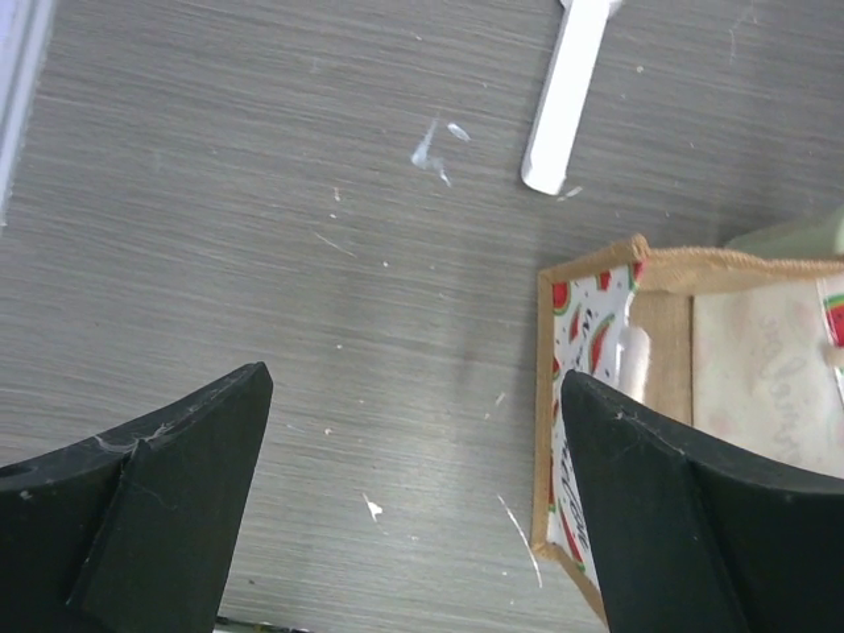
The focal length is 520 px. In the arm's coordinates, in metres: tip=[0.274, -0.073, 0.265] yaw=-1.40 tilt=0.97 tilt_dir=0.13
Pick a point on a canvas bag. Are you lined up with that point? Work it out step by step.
Canvas bag: at (634, 284)
Going straight down, the gripper lands at: (398, 367)
Offset right in the picture ≈ 0.117 m
Offset up in the picture ≈ 0.045 m
Picture right, in the arm's axes = (cos(yaw), sin(yaw)) = (cos(-1.40), sin(-1.40)) = (0.170, -0.985)
Picture up, in the arm's axes = (-sin(yaw), cos(yaw)) = (0.985, 0.170)
Move = offset right * picture right + offset up * picture up = 0.117 * (0.170, -0.985) + 0.045 * (0.985, 0.170) = (0.064, -0.108) m
Target = tip + move = (0.274, -0.073) + (0.064, -0.108) = (0.338, -0.181) m
Length of the move = sqrt(0.064^2 + (-0.108)^2) = 0.126 m
Lined up (within 0.02 m)? 0.126 >= 0.02, so no
